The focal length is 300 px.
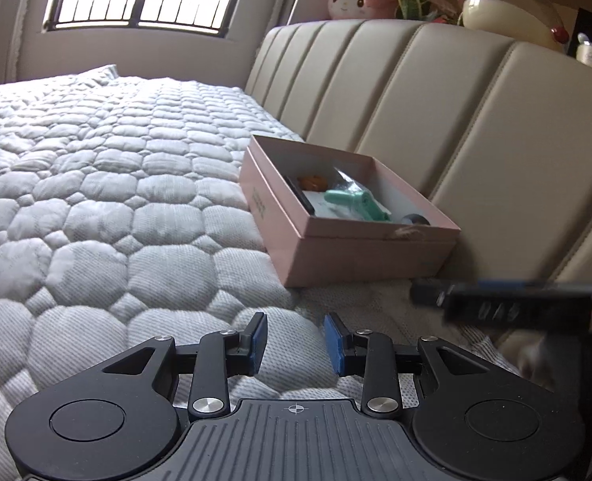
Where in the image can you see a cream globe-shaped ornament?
(508, 14)

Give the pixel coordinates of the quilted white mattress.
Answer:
(95, 207)

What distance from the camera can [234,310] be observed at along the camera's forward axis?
0.20 m

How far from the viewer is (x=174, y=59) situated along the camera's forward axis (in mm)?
1595

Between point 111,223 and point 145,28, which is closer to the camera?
point 111,223

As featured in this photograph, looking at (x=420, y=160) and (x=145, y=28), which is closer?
(x=420, y=160)

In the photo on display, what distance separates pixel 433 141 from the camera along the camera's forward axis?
34.2cm

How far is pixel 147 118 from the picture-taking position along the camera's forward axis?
514 mm

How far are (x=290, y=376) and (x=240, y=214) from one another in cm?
18.5

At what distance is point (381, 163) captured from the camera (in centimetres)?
41.0

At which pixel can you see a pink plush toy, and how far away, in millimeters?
[357,2], 855 millimeters

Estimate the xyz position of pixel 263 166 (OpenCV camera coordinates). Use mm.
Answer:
(-32, -74, 290)

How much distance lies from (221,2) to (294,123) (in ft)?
5.39

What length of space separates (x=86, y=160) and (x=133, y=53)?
1798mm

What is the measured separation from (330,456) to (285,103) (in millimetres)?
838

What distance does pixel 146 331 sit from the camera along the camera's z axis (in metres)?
0.16

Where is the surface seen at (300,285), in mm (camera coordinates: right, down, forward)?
(4, 37, 245)

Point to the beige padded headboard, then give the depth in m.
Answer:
(432,117), 0.342 m

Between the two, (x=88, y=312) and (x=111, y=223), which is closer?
(x=88, y=312)

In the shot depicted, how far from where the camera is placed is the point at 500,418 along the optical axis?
0.05 m

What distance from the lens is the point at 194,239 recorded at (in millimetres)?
253
